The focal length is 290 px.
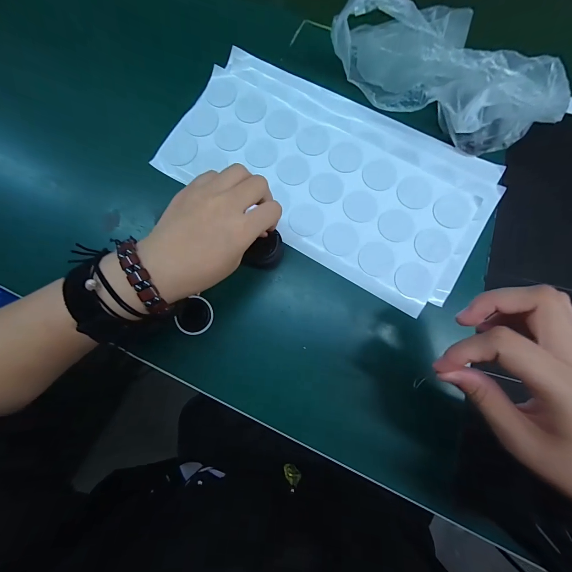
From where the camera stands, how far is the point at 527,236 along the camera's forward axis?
375 mm

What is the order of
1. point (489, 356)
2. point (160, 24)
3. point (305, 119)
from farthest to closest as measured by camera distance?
point (160, 24) → point (305, 119) → point (489, 356)

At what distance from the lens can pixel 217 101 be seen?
32.8 centimetres

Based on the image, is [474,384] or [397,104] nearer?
[474,384]

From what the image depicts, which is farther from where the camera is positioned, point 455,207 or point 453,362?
point 455,207

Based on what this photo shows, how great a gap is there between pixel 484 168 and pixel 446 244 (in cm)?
9.3

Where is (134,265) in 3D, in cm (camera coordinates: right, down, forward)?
(-10.4, -1.4, 19.7)

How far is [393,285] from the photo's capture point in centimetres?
28.6

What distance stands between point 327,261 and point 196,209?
14.3cm

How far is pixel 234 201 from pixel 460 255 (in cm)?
22.9

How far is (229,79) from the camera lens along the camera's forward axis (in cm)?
33.0

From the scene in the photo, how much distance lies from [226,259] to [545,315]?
0.199 meters

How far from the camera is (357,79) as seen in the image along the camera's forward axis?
1.040 ft

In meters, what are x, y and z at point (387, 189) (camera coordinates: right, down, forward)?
(0.107, -0.101, 0.302)

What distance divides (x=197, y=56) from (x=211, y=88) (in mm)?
476

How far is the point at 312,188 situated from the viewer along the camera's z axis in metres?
0.306

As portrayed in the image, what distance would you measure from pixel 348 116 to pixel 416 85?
0.070m

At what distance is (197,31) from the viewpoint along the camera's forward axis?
65.2cm

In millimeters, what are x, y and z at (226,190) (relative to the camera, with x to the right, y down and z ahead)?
(-45, -72, 216)

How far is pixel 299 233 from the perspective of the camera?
0.980 feet

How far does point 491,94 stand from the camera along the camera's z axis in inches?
9.43

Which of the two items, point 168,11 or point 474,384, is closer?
point 474,384

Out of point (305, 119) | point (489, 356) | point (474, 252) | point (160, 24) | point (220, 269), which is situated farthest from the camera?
point (160, 24)
